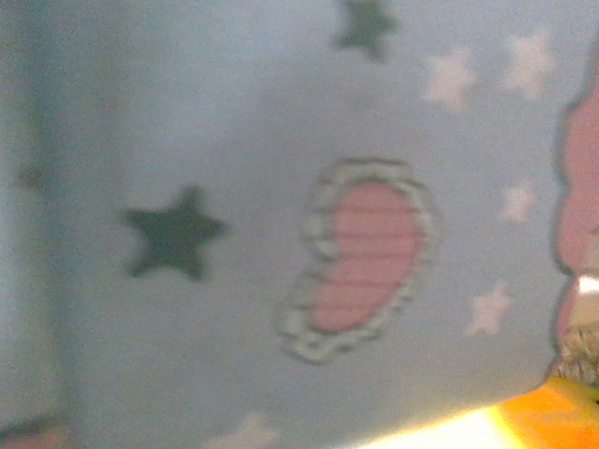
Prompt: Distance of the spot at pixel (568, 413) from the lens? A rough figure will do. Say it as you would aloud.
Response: Sixty millimetres

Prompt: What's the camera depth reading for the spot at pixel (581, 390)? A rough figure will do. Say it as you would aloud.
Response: Sixty-five millimetres

